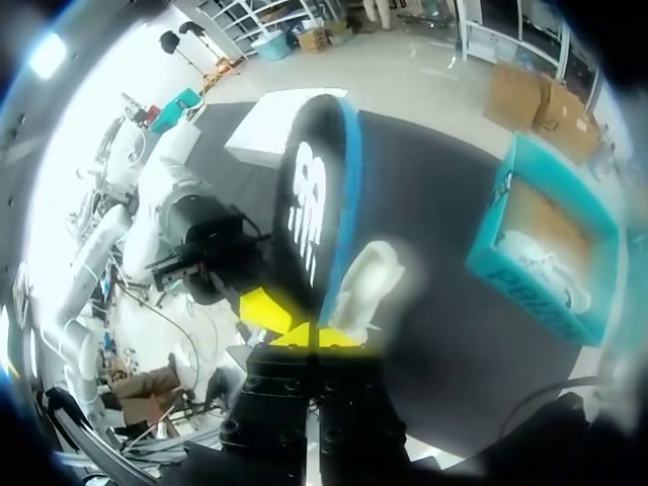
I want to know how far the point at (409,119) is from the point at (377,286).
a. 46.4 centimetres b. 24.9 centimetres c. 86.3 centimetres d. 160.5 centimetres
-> d
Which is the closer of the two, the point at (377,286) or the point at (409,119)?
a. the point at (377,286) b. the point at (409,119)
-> a
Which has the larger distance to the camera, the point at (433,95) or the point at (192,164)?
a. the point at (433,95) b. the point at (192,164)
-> a
